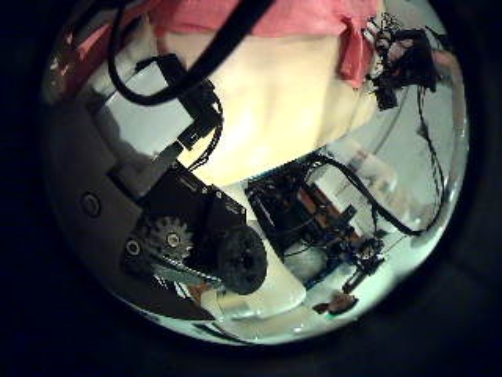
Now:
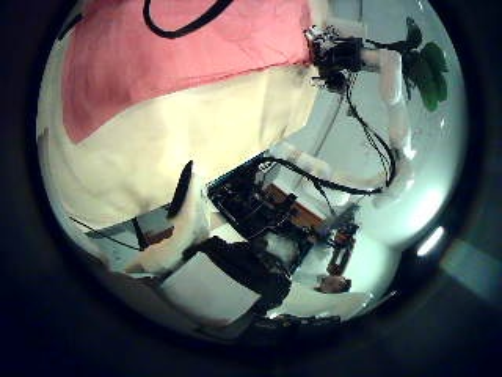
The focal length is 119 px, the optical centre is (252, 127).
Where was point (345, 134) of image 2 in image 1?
[408, 136]
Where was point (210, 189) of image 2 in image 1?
[252, 182]
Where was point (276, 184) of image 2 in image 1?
[319, 185]
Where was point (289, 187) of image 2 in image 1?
[332, 191]
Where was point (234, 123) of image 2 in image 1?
[301, 92]
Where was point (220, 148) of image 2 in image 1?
[275, 130]
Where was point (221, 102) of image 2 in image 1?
[286, 49]
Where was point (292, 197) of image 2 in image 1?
[351, 211]
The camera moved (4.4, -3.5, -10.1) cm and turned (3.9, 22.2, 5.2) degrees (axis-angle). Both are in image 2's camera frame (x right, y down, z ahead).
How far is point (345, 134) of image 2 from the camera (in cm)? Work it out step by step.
Match in image 1: (408, 136)
Lens distortion: too large to triangulate
Estimated depth ≈ 100.1 cm
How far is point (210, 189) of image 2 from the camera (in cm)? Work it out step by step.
Match in image 1: (252, 182)
Lens distortion: too large to triangulate
Estimated depth ≈ 42.2 cm
